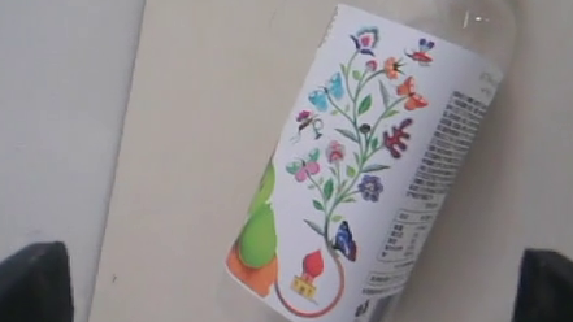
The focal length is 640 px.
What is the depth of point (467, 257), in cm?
26.2
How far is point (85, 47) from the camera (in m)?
0.334
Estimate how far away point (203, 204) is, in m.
0.326
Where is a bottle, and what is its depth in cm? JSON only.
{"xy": [416, 48], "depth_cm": 21.1}
